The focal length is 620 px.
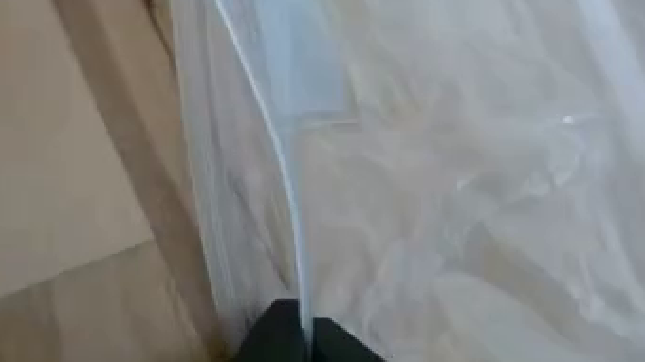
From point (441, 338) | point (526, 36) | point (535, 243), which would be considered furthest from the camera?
point (526, 36)

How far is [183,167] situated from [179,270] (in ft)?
0.06

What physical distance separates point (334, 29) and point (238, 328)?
0.07 m

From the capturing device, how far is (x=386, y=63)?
0.464 ft

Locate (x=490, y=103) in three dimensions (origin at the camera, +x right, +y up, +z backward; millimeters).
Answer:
(39, 18, -155)

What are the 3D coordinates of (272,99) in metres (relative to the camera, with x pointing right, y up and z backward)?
(-0.010, 0.016, -0.121)

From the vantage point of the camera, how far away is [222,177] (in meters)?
0.11

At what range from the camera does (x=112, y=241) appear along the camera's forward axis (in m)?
0.09

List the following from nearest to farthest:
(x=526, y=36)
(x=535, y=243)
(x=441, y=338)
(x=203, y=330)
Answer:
(x=203, y=330), (x=441, y=338), (x=535, y=243), (x=526, y=36)

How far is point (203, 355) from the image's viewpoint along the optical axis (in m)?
0.10

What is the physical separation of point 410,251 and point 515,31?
7.4 cm

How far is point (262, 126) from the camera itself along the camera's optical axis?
0.12 metres

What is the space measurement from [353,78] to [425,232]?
0.117 ft

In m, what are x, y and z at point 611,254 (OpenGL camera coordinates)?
(0.072, -0.019, -0.165)

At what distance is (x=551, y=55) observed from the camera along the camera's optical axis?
0.567ft

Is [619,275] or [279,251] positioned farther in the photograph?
[619,275]

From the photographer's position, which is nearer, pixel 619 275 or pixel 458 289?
pixel 458 289

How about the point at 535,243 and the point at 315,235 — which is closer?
the point at 315,235

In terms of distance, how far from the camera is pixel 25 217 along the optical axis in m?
0.09

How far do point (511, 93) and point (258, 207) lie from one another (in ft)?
0.26

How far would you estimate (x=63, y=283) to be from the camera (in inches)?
3.39

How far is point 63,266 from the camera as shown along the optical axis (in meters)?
0.09

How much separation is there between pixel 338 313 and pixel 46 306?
5.2 cm
